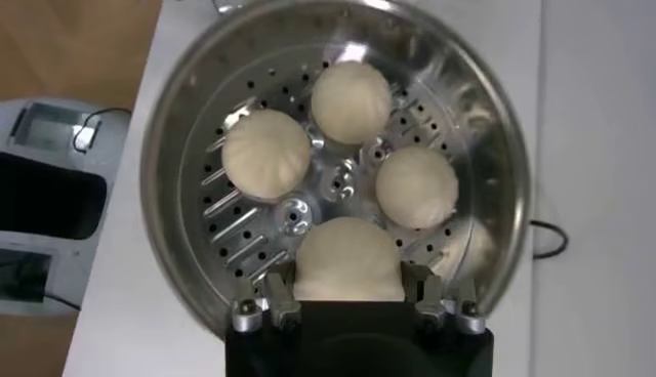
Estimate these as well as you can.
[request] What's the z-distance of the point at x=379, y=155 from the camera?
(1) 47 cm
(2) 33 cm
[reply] 2
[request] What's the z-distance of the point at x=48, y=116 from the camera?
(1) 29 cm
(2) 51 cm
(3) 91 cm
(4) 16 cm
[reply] 3
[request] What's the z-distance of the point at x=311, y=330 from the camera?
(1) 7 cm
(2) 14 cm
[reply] 2
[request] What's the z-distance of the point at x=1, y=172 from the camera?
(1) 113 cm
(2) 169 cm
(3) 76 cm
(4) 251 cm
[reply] 3
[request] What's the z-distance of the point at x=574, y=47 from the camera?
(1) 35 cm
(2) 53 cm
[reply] 2
